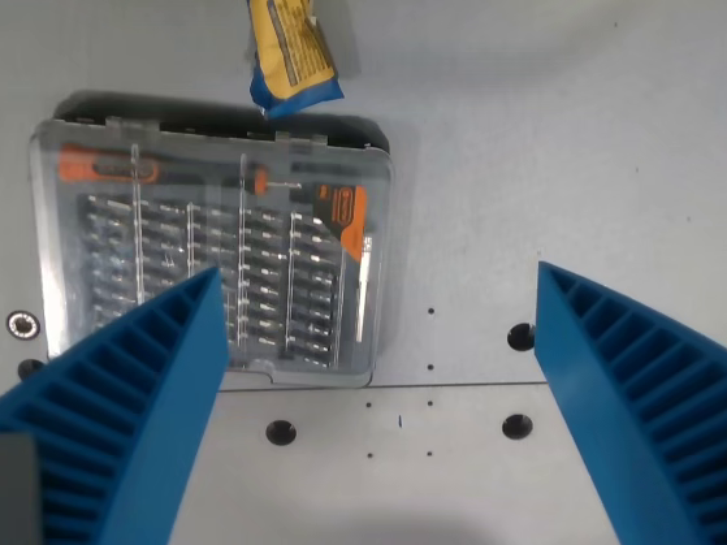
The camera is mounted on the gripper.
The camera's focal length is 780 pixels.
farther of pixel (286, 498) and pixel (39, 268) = Pixel (286, 498).
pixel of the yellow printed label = (286, 34)
